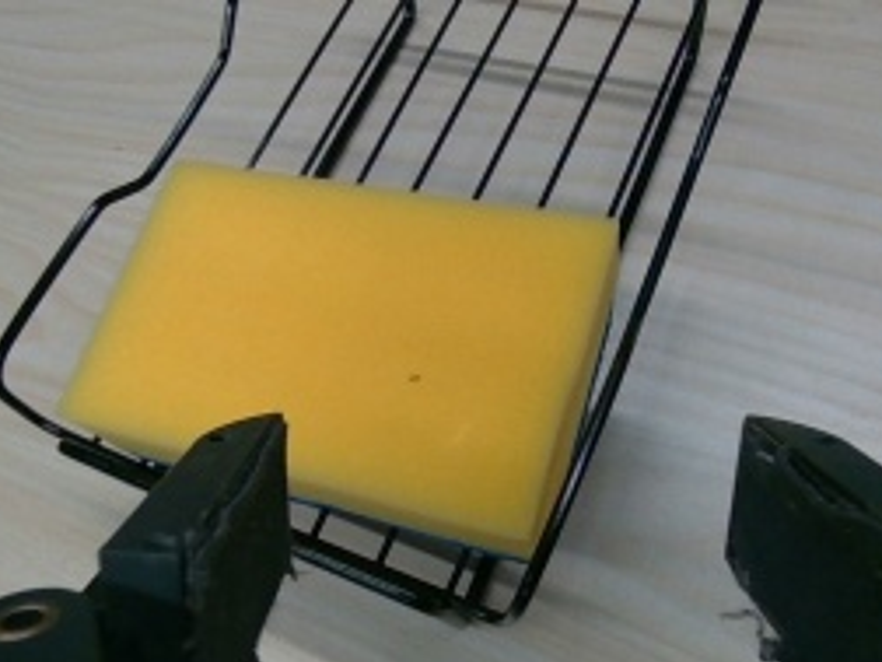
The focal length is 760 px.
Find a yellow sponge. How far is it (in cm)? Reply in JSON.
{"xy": [386, 313], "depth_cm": 16.4}
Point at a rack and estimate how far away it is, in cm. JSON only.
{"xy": [453, 96], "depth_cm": 26.7}
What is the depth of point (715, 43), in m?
0.250
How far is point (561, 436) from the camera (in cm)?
14.8
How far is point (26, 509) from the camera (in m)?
0.240
